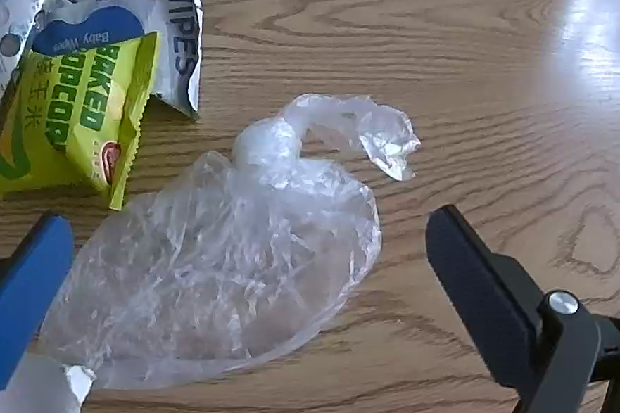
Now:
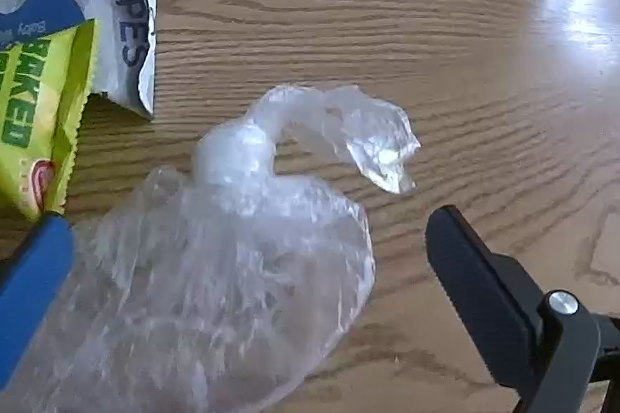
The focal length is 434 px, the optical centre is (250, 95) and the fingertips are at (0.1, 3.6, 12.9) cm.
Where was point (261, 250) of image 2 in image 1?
[289, 218]
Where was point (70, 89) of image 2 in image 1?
[135, 88]
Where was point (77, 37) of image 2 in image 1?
[141, 46]
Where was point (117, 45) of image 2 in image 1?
[171, 55]
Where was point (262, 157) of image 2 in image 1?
[291, 146]
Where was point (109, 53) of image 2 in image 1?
[164, 62]
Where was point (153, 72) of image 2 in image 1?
[199, 81]
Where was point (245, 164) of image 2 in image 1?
[277, 150]
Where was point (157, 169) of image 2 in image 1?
[205, 154]
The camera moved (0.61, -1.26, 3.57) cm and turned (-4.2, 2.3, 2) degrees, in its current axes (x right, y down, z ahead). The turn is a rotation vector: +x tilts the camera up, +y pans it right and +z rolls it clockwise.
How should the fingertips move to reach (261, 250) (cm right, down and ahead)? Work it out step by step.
In image 1: (289, 218)
Lens distortion: small
Without the rotation = (289, 218) rotated by (4.2, -2.3, -2) degrees = (275, 183)
Parallax in y = 183 - 250 = -67 px
Pixels from centre = 183 - 95 = 88 px
Depth = (focal length * move down - pixels from centre * move ahead) / parallax = (434 * (-1.26) - 88 * 3.57) / (-67) = (-546.84 - 314.16) / (-67) = -861 / (-67) = 12.9 cm
Right of the camera ≈ 0.3 cm
Down from the camera ≈ 4.8 cm
From the fingertips = (right, down, depth) - fingertips = (0.3, 4.8, 12.9) - (0.1, 3.6, 12.9) = (0.2, 1.2, 0.0) cm
Between the fingers? maybe
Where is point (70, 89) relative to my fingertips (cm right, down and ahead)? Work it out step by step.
In image 1: (135, 88)
Lens distortion: too large to triangulate
Estimated depth ≈ 14.3 cm
Right of the camera ≈ -6.3 cm
Down from the camera ≈ -0.2 cm
From the fingertips = (right, down, depth) - fingertips = (-6.3, -0.2, 14.3) - (0.1, 3.6, 12.9) = (-6.4, -3.8, 1.4) cm
Between the fingers? no
